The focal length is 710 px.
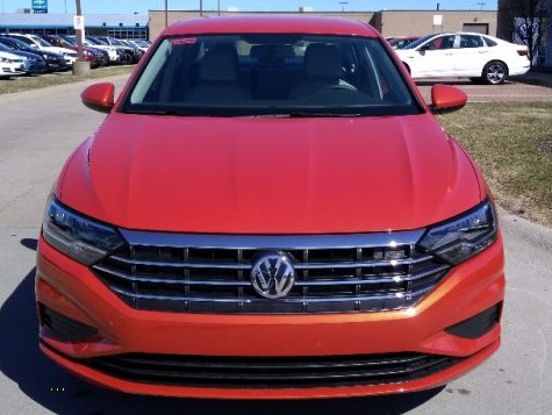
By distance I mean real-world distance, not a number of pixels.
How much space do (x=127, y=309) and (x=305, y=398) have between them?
73 cm

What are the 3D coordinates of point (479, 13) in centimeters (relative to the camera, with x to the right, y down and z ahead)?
(1947, -1856, 6630)

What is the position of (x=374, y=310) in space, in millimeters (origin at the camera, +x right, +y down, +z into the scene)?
(361, 376, 2613)

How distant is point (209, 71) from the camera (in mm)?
4245

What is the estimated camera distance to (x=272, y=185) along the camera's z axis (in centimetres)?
284

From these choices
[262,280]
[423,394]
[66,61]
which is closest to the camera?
[262,280]

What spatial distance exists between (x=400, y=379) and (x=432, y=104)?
7.05 feet

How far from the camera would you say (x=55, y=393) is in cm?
330

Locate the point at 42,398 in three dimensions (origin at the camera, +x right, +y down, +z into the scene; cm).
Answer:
(-105, 85, 326)

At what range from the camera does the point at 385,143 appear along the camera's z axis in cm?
328

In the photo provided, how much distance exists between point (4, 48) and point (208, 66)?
2768 centimetres

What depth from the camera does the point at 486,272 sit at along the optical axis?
2.85m

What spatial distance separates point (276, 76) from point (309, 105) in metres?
0.45

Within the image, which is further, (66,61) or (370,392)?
(66,61)

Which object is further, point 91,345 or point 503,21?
point 503,21

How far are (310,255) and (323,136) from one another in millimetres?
912

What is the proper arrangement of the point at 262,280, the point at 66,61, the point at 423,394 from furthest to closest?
1. the point at 66,61
2. the point at 423,394
3. the point at 262,280

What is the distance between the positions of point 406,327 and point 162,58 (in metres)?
2.57

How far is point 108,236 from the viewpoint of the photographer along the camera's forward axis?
8.93 feet

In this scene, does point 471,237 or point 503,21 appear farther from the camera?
point 503,21

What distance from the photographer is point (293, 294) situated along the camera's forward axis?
2.60 m

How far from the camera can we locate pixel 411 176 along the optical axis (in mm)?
2979

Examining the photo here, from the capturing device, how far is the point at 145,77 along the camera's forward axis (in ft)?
14.0
